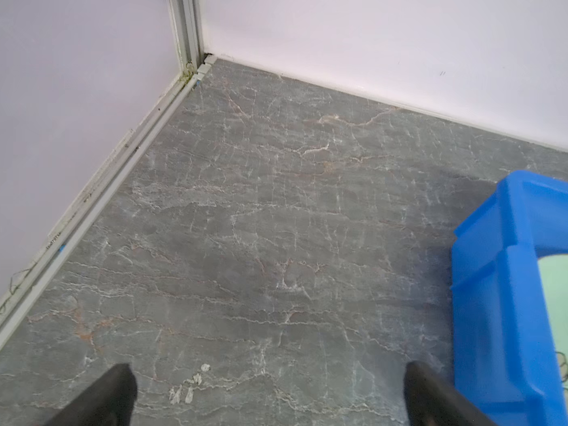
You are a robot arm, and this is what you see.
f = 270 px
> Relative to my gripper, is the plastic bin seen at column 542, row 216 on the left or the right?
right
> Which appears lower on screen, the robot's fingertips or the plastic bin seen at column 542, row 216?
the robot's fingertips
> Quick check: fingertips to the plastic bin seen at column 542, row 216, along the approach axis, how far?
0.152 meters
